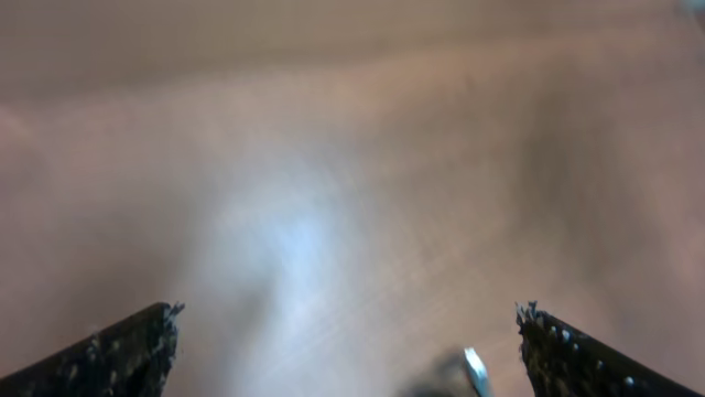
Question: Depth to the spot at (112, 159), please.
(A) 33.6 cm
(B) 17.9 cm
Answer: (A) 33.6 cm

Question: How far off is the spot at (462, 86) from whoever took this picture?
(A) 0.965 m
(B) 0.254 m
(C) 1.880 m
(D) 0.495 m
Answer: (D) 0.495 m

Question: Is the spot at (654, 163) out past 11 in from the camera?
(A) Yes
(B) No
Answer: (A) Yes

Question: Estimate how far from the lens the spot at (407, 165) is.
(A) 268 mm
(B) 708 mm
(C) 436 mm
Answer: (C) 436 mm

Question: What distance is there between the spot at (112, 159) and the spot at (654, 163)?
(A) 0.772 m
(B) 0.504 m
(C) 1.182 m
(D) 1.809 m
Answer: (A) 0.772 m

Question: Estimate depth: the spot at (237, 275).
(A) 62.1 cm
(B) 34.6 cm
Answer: (B) 34.6 cm

